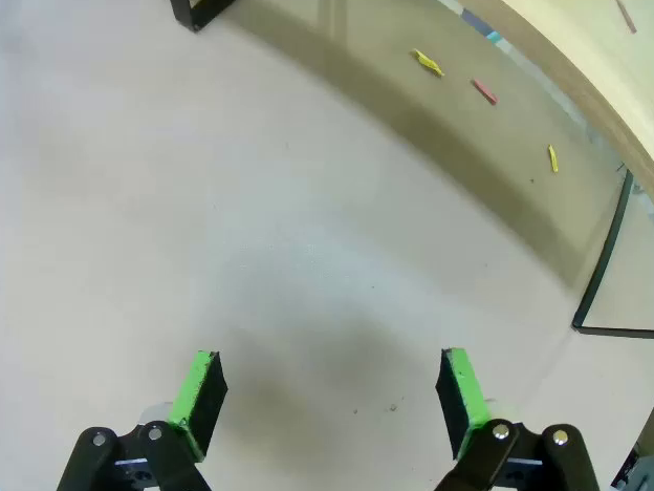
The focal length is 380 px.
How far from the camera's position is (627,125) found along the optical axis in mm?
107

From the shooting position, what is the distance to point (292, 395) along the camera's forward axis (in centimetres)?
23.4

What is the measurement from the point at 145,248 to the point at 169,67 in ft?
0.447

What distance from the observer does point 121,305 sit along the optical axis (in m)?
0.225

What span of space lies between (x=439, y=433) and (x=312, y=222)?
0.581ft

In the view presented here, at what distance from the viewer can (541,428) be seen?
25.6cm

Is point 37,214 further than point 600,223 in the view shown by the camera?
No

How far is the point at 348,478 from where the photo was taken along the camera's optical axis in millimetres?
232

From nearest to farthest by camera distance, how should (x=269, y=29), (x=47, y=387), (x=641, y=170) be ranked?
1. (x=641, y=170)
2. (x=47, y=387)
3. (x=269, y=29)

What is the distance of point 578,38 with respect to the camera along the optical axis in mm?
107

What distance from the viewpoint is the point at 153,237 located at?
233 mm

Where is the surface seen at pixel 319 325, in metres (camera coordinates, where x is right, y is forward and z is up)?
(-0.005, 0.241, -0.052)

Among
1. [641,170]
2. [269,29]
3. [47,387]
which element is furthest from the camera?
[269,29]

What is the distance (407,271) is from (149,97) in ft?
0.734

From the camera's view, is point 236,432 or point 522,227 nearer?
point 236,432

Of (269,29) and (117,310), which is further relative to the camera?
(269,29)

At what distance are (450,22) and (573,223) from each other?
0.680 feet

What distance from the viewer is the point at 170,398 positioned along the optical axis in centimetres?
22.3

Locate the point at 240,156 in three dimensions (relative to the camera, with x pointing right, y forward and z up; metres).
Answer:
(-0.058, 0.246, 0.060)

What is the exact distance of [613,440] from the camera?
0.877 feet

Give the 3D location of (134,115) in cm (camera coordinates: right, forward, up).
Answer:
(-13.9, 23.9, 9.4)

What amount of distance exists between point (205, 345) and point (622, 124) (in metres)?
0.253

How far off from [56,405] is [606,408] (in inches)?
18.60
